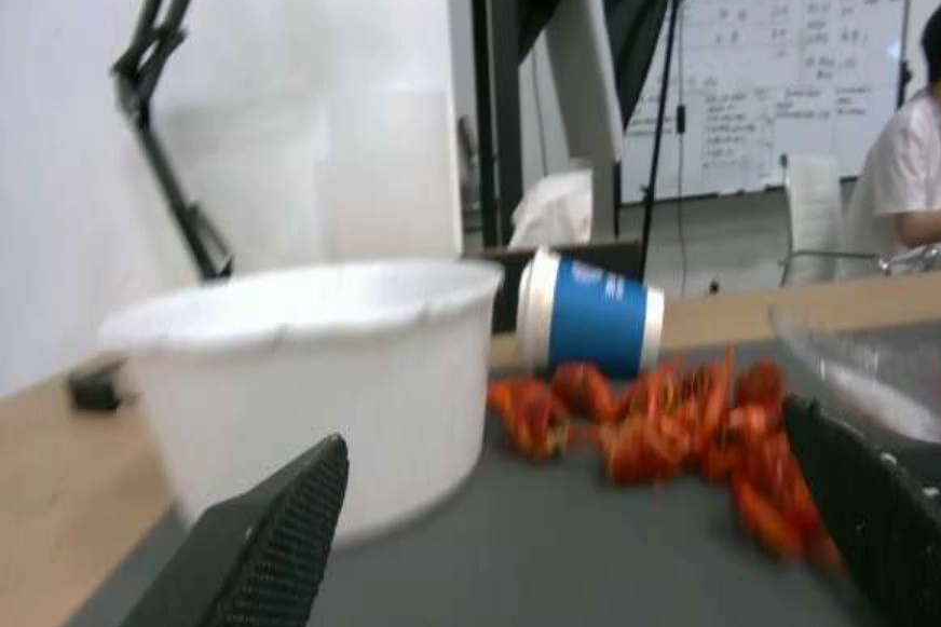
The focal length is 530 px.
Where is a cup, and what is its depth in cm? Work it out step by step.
Position in the image: (584, 313)
Edge pixels: (518, 306), (663, 321)
Span in pixels = √((663 - 518)² + (321 - 306)²) = 146 px
Physical span ≈ 12.7 cm
Depth = focal length · physical span / span in pixels = 530 · 12.7 / 146 = 46.1 cm
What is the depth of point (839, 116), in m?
2.49
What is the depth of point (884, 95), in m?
2.49
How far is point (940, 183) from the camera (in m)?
1.70
